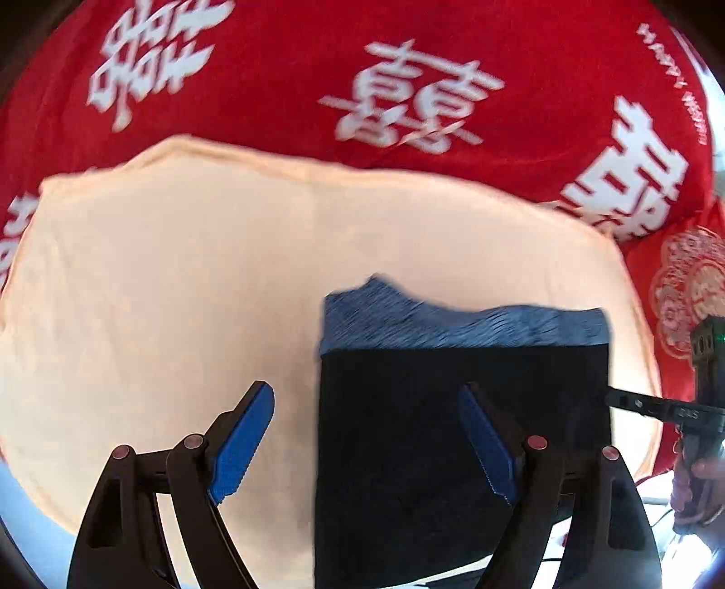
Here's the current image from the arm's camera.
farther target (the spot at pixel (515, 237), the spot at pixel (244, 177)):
The spot at pixel (515, 237).
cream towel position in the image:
(159, 295)
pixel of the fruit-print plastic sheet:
Not in frame.
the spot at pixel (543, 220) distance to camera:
35.9 centimeters.
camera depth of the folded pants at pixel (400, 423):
15.6 centimeters.
